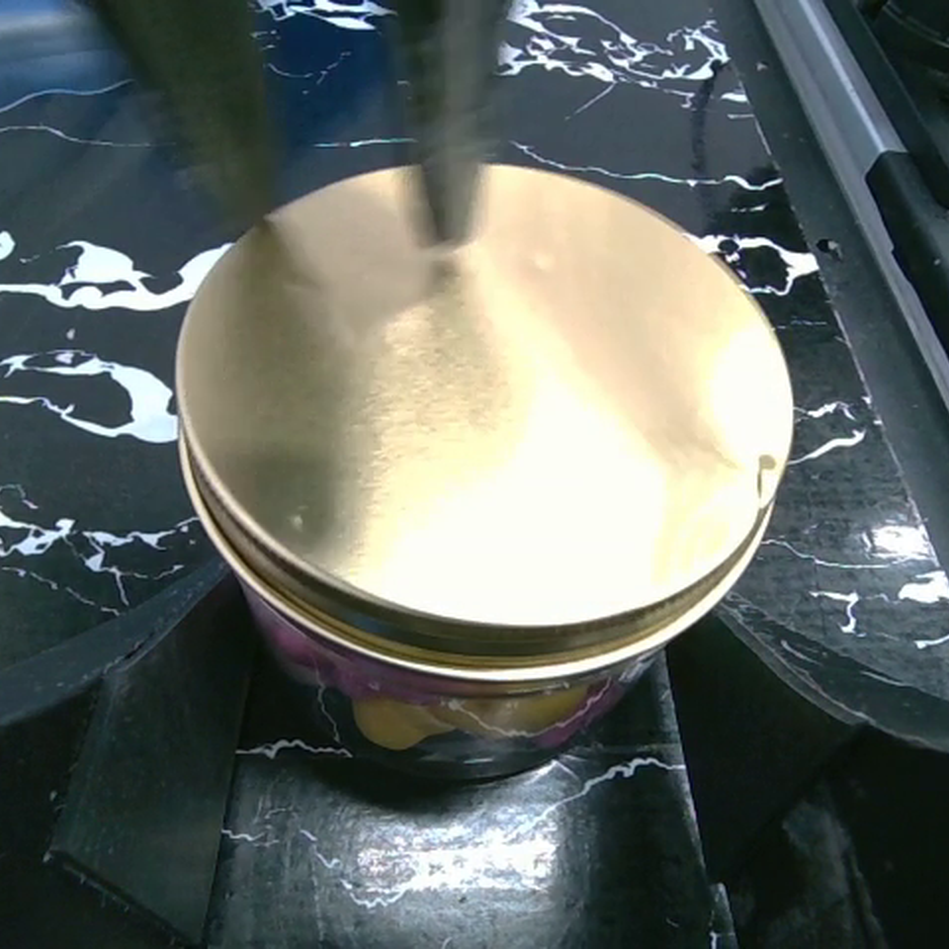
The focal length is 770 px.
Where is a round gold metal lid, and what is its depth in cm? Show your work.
Position in the image: (505, 443)
Opposite edges: (180, 410), (791, 410)
Size in the image = 791 − 180 = 611 px
Actual size ≈ 7.7 cm
Distance = focal length × actual size ÷ size in the image = 770 × 7.7 ÷ 611 = 9.7 cm
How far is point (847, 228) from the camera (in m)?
0.27
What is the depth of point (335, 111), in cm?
24.0
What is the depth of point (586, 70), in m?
0.27
